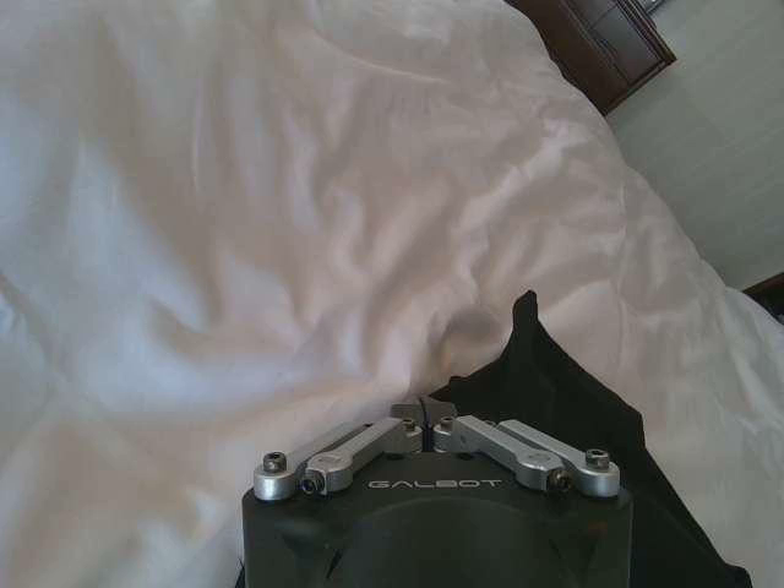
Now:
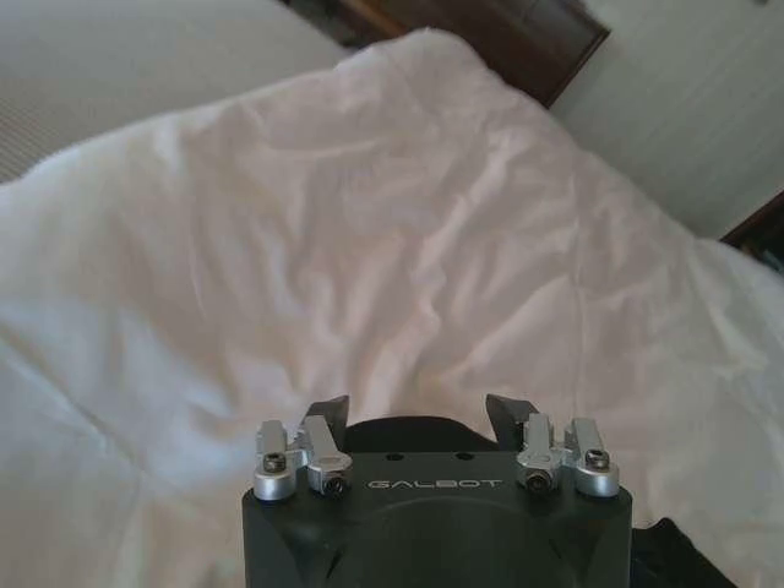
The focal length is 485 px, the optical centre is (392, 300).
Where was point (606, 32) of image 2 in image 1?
[670, 60]
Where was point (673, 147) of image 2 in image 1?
[707, 193]
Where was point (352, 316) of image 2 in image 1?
[380, 253]
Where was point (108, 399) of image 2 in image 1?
[32, 259]
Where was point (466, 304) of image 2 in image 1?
[505, 279]
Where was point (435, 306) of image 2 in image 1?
[473, 272]
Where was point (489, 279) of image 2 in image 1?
[533, 261]
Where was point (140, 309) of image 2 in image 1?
[111, 153]
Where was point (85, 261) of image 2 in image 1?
[42, 60]
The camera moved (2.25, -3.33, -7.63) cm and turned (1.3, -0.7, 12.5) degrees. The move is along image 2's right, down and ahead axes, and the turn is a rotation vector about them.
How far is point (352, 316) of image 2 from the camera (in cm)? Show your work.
In image 1: (380, 253)
Lens distortion: small
Corrected for the turn = (380, 253) rotated by (-1.3, 0.7, -12.5) degrees = (377, 267)
Disparity in y = 267 - 316 = -49 px
Pixels from centre = 267 - 300 = -33 px
Depth = (focal length · move down - pixels from centre · move ahead) / disparity = (485 · (-3.33) - (-33) · (-7.63)) / (-49) = (-1615.05 - 251.79) / (-49) = -1866.84 / (-49) = 38.1 cm
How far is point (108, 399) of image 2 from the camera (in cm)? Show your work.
In image 1: (32, 259)
Lens distortion: small
Corrected for the turn = (32, 259) rotated by (-1.3, 0.7, -12.5) degrees = (42, 348)
Disparity in x = 42 - 108 = -66 px
Pixels from centre = 42 - 392 = -350 px
Depth = (focal length · move right - pixels from centre · move ahead) / disparity = (485 · 2.25 - (-350) · (-7.63)) / (-66) = (1091.25 - 2670.5) / (-66) = -1579.25 / (-66) = 23.9 cm
